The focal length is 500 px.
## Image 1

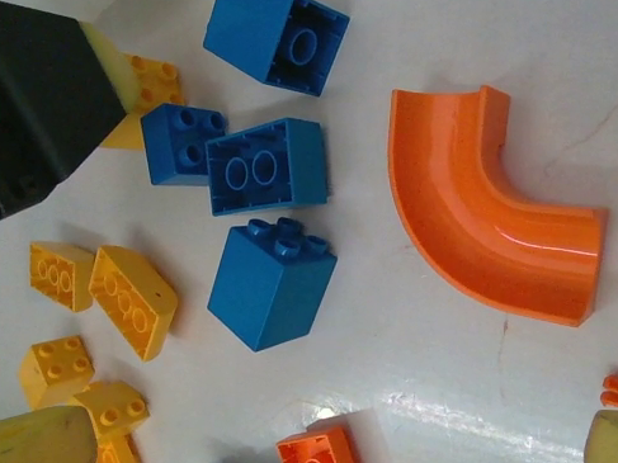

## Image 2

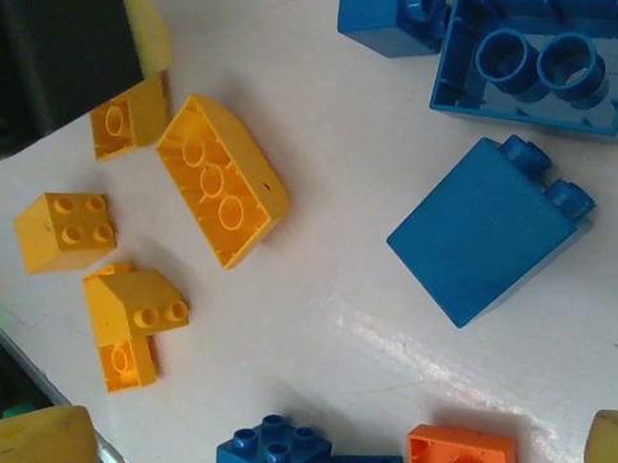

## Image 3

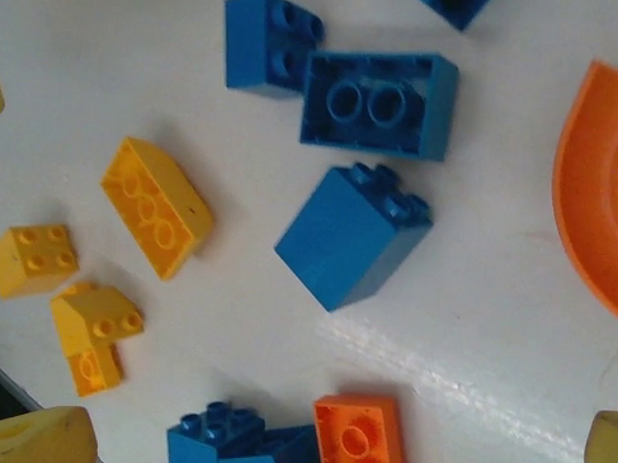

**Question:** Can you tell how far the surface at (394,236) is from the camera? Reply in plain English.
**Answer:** The depth is 15.3 cm.

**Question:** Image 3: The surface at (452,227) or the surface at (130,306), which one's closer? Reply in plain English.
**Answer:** Closer: the surface at (452,227)

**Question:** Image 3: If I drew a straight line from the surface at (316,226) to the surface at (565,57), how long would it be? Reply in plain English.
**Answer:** Close to 9.3 cm.

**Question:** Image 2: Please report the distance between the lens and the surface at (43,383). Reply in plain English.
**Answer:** Approximately 33.4 cm.

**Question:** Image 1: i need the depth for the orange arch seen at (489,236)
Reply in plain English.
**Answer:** The orange arch seen at (489,236) sits about 14.8 cm away.

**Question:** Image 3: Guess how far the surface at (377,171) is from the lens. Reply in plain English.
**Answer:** 17.5 cm, roughly.

